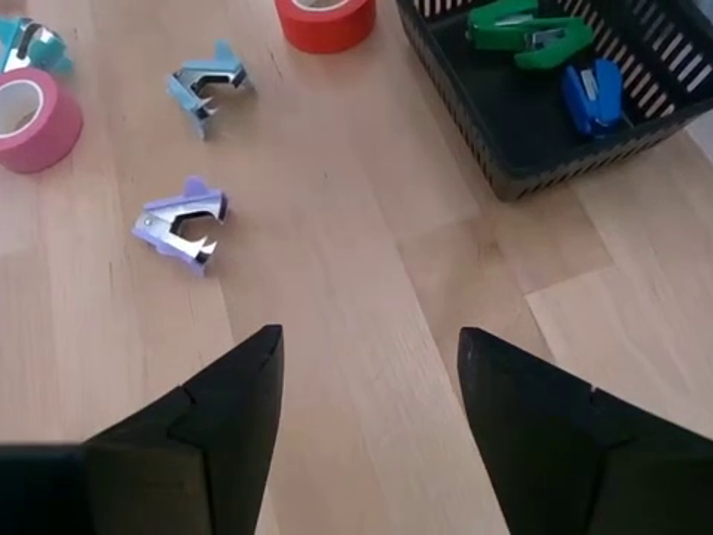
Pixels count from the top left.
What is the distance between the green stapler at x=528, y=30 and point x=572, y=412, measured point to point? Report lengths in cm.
26.2 centimetres.

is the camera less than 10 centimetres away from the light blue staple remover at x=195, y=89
No.

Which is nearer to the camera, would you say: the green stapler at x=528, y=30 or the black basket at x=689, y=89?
The black basket.

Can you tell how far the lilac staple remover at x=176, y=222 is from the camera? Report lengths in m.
0.252 metres.

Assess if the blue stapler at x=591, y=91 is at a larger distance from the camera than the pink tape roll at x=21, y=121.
No.

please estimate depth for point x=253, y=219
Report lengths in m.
0.265 metres.

